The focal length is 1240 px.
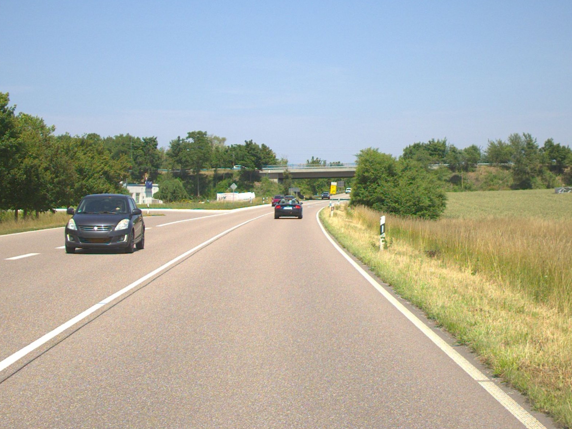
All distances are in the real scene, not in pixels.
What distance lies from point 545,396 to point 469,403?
548 mm

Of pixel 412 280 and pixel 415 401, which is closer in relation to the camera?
pixel 415 401

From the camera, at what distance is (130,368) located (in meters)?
10.7

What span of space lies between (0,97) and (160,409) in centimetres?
5040

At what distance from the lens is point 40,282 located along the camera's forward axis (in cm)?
2073

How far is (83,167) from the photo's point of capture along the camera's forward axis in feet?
257

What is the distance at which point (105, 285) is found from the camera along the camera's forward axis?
19.8 m

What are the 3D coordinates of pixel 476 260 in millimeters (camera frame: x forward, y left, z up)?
(27048, -4135, -1001)

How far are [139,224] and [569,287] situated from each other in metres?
16.8

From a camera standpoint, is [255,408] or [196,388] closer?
[255,408]

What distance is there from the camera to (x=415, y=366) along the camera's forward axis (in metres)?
11.0

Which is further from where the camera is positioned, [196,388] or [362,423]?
[196,388]

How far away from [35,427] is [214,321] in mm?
6580

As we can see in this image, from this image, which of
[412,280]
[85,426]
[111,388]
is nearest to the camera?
[85,426]

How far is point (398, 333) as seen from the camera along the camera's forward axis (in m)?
13.6

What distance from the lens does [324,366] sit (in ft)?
36.0

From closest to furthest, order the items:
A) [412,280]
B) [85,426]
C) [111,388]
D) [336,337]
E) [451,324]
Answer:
1. [85,426]
2. [111,388]
3. [336,337]
4. [451,324]
5. [412,280]

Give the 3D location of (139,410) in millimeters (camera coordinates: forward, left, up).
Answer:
(8679, 1020, -1361)

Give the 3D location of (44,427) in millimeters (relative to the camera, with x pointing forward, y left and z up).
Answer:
(8081, 1568, -1373)

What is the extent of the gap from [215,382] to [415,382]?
63.3 inches

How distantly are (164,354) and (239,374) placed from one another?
1425 mm

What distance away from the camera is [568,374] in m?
10.2

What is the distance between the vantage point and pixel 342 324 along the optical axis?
14490mm
